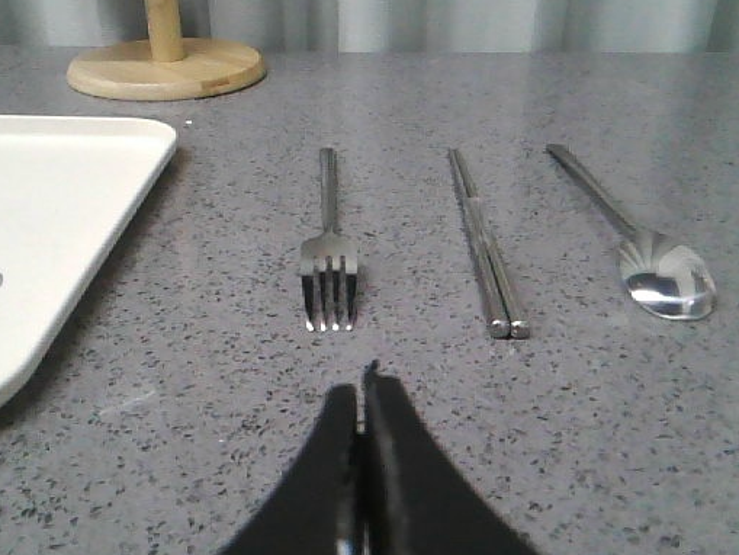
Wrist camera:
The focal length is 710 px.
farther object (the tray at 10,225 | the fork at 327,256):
tray
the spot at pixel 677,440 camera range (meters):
0.225
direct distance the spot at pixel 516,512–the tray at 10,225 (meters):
0.261
